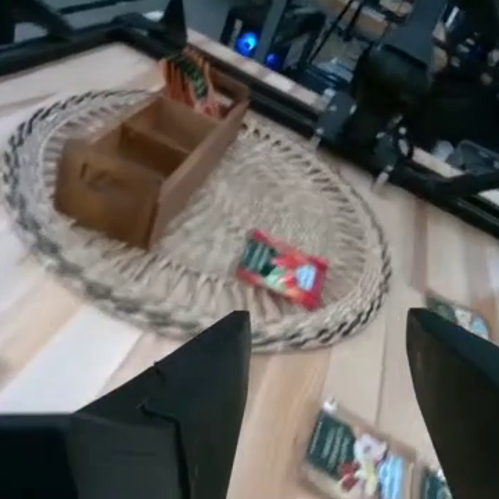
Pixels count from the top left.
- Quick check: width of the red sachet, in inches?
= 3.0
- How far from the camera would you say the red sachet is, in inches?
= 15.4
